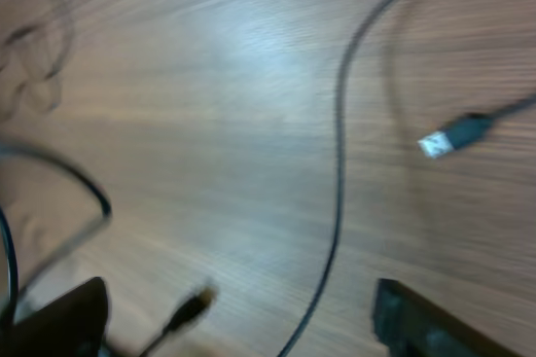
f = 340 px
Question: Does the width of the plug near x=466, y=130 exceed 3 cm?
Answer: no

